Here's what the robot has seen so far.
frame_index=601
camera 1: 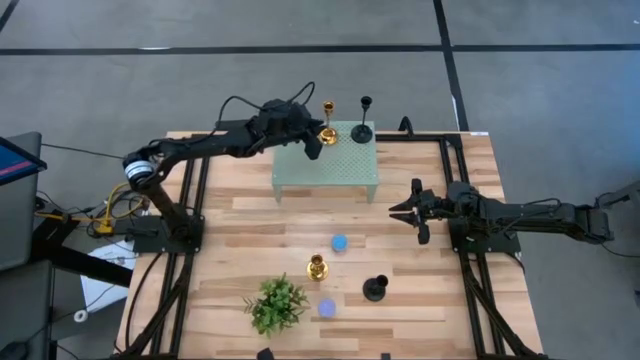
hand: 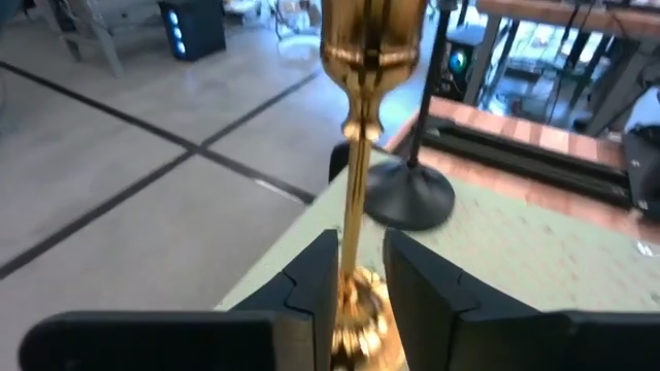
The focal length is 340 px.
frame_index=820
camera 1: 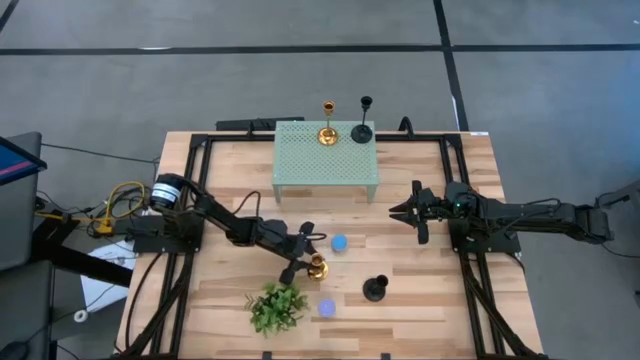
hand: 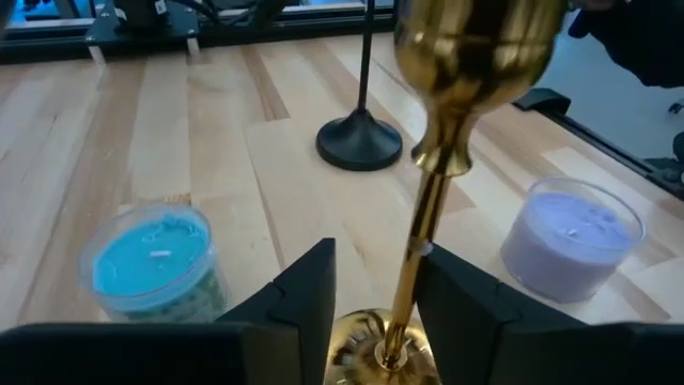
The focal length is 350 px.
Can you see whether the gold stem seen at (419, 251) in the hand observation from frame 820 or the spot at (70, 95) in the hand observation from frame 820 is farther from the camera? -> The spot at (70, 95) in the hand observation from frame 820.
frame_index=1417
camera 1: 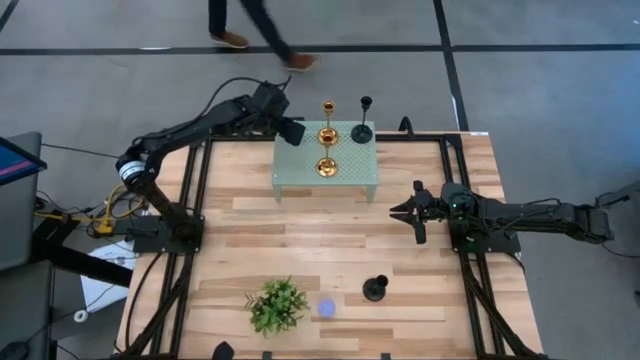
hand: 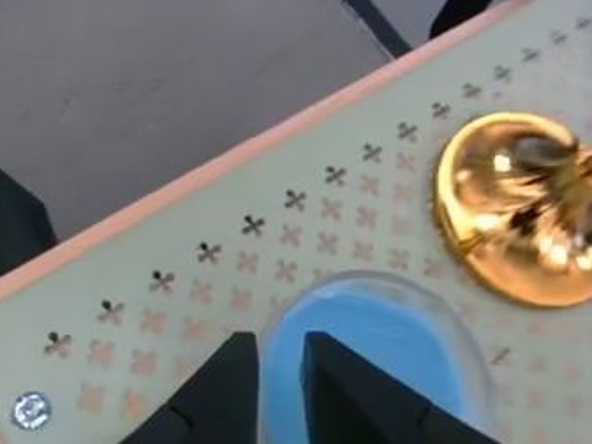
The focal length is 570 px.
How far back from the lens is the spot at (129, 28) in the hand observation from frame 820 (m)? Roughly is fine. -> 0.4 m.
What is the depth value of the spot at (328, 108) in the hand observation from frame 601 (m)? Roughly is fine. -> 2.6 m.
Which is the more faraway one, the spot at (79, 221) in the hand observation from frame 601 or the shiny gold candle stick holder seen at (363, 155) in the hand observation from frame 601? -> The spot at (79, 221) in the hand observation from frame 601.
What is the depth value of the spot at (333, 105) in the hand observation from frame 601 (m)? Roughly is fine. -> 2.6 m.
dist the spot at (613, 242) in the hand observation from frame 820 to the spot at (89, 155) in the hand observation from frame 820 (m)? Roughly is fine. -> 0.3 m.
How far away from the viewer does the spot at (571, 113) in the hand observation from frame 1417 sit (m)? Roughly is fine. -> 0.2 m.
